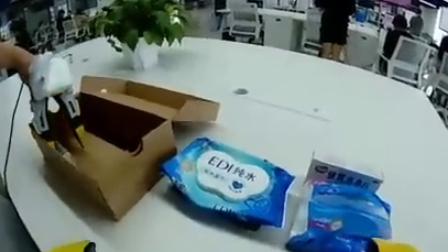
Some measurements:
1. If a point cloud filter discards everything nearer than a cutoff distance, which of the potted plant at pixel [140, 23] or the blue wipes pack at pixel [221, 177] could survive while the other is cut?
the potted plant
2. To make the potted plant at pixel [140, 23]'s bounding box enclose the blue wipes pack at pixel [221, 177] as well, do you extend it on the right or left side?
right
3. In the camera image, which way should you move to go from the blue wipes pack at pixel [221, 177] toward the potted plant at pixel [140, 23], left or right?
left
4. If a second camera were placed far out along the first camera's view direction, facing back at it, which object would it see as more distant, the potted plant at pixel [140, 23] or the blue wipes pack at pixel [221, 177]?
the blue wipes pack
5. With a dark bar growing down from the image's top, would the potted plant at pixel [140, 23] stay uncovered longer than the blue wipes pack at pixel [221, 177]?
no
